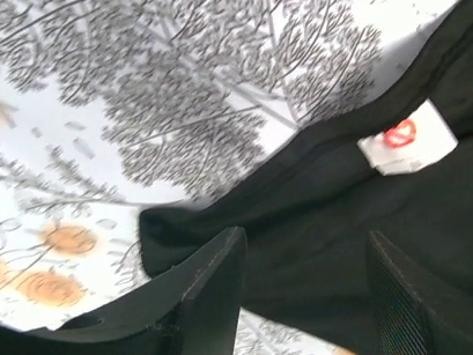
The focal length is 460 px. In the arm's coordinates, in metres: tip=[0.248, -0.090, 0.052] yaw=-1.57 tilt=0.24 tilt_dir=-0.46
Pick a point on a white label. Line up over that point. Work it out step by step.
White label: at (421, 140)
Where the gripper would land: (292, 175)
Offset right in the picture ≈ 0.047 m
Offset up in the picture ≈ 0.016 m
Picture right, in the arm's axes = (cos(yaw), sin(yaw)) = (cos(-1.57), sin(-1.57)) = (0.001, -1.000)
Picture up, in the arm's axes = (-sin(yaw), cos(yaw)) = (1.000, 0.001)
Move = offset right × picture right + offset up × picture up = 0.047 × (0.001, -1.000) + 0.016 × (1.000, 0.001) = (0.016, -0.047) m
New position = tip + move = (0.248, -0.090) + (0.016, -0.047) = (0.264, -0.137) m
Length of the move = √(0.016² + (-0.047)²) = 0.050 m
Lined up to begin with (within 0.02 m)? 0.050 ≥ 0.02, so no
